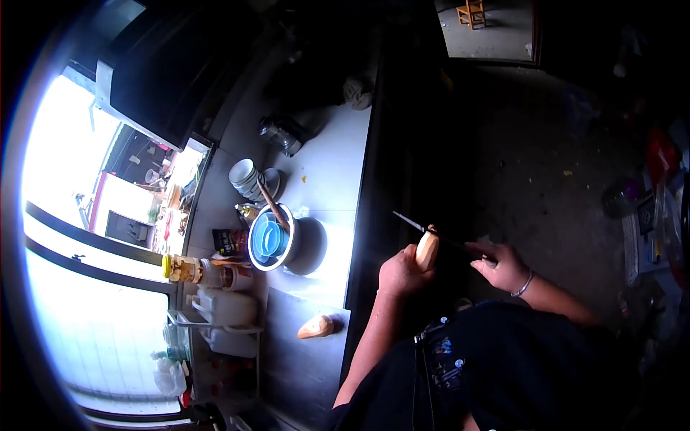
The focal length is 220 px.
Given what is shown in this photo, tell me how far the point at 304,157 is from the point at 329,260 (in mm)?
466

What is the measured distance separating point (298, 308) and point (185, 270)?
0.455m

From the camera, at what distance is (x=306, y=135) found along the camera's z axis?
0.945 metres

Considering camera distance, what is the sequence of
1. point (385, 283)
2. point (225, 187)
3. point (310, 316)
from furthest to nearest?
point (225, 187) → point (310, 316) → point (385, 283)

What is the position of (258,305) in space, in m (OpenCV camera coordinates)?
(-0.451, 0.357, 0.837)

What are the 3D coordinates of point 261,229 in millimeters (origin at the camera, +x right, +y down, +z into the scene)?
(-372, 24, 757)

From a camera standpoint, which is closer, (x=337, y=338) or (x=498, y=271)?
(x=498, y=271)

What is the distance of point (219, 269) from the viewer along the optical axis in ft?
2.458

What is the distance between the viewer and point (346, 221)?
785 millimetres

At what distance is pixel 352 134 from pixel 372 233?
416mm

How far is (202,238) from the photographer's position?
74.8 centimetres

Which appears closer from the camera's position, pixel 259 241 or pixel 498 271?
pixel 498 271

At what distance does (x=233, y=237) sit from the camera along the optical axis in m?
0.886

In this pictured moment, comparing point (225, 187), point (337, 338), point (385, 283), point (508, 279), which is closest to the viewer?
point (508, 279)

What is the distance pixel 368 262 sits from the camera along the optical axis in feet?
2.688

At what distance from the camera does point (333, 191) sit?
832 mm

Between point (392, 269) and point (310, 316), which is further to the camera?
point (310, 316)

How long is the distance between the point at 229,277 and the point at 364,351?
734 mm

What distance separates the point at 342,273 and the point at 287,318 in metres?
0.297

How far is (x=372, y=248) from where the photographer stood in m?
0.853

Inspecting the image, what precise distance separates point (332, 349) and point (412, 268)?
454 millimetres

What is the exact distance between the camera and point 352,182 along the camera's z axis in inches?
31.48

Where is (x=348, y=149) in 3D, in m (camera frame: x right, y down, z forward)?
(-0.056, -0.291, 0.848)
